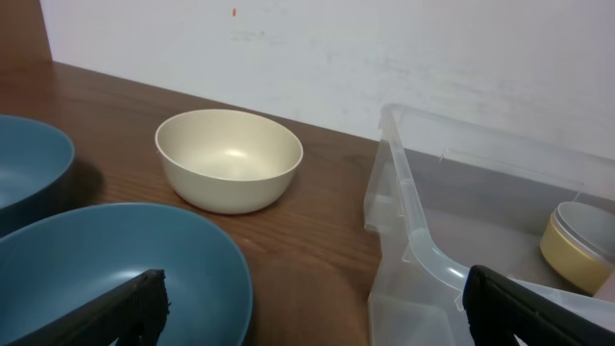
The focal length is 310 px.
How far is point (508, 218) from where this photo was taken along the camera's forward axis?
44.1 centimetres

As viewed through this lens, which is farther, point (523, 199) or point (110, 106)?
point (110, 106)

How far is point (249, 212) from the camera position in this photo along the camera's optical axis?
0.368 metres

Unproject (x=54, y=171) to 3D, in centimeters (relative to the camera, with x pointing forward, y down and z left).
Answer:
(31.3, -0.2, 26.0)

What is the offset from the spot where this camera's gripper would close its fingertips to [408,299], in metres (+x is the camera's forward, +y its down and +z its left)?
(0.107, 0.048, -0.065)

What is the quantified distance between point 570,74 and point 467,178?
1.007 ft

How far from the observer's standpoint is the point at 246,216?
361mm

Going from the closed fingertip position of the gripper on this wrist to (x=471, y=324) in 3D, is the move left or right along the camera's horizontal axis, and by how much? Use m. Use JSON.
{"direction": "right", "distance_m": 0.044}

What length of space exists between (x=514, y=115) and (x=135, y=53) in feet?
2.374

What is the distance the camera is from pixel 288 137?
41.0cm

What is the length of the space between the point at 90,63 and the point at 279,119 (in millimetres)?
394

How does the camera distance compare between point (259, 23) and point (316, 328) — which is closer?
point (316, 328)

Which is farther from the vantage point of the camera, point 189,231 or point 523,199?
point 523,199

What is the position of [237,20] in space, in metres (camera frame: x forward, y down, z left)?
(0.547, -0.270, 0.128)

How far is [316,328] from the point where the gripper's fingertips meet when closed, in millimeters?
194

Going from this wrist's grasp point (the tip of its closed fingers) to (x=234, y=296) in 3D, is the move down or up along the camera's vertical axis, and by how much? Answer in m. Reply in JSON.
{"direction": "down", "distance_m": 0.054}

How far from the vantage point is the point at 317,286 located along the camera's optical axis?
300mm

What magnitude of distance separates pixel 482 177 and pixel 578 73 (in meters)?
0.301

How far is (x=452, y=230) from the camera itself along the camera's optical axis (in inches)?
16.48

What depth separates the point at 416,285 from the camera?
0.189 metres

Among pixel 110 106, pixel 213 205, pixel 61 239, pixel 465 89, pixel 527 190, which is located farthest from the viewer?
pixel 465 89

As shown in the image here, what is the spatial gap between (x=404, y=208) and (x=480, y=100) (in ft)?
1.522

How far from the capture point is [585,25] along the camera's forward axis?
488 millimetres

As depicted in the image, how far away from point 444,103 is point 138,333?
59.8 centimetres

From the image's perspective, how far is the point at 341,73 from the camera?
57.0 centimetres

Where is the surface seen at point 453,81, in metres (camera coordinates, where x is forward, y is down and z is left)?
(0.553, -0.165, -0.254)

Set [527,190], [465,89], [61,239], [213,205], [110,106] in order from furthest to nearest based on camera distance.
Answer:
[465,89], [110,106], [527,190], [213,205], [61,239]
